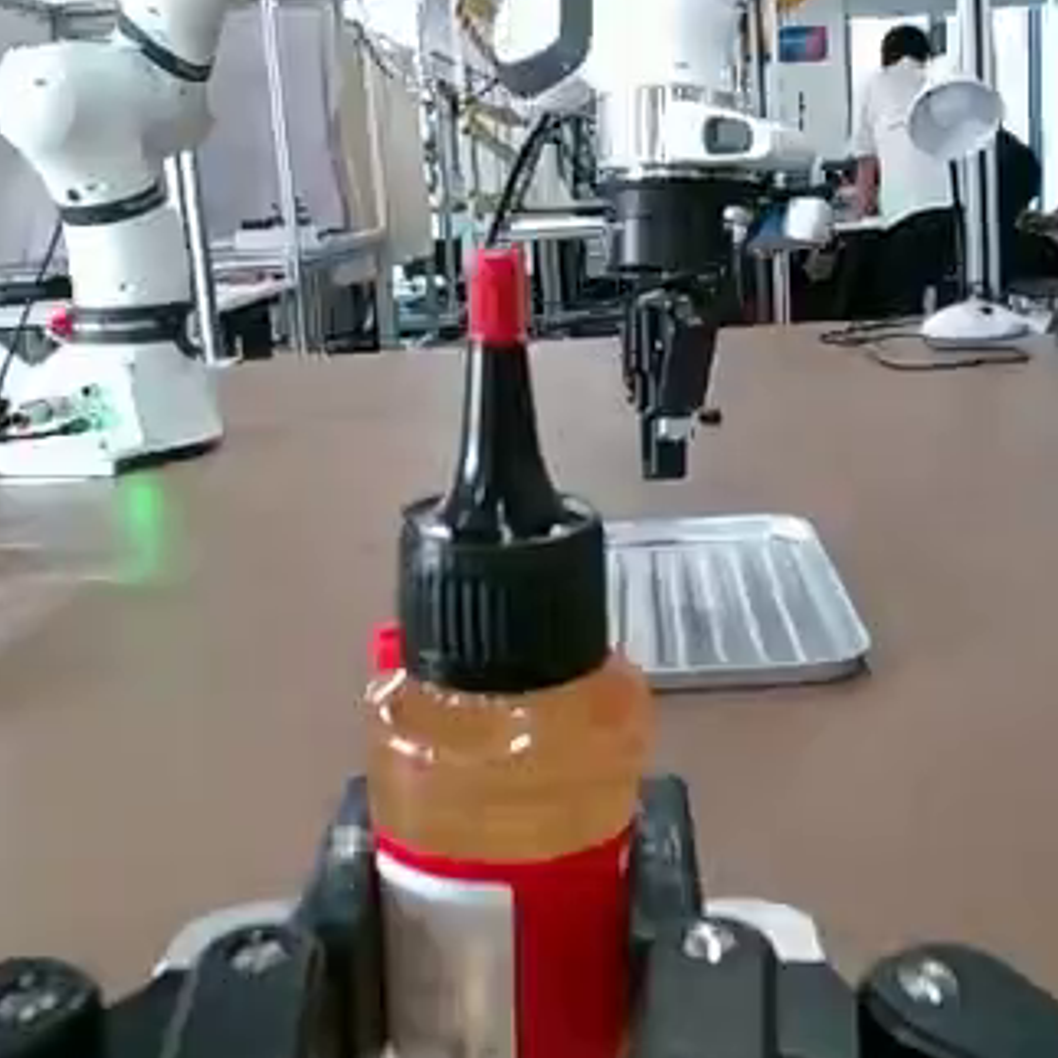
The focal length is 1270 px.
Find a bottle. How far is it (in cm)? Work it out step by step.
Pixel: (506, 725)
Edges: (368, 707), (650, 707)
Apparent size = 650 - 368 = 282 px
True size ~ 2.9 cm
Depth = focal length * true size / apparent size = 1270 * 2.9 / 282 = 13.1 cm
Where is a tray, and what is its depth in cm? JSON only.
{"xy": [725, 601], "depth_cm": 72.4}
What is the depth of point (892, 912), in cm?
43.3
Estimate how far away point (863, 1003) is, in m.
0.107
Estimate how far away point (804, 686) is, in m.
0.618
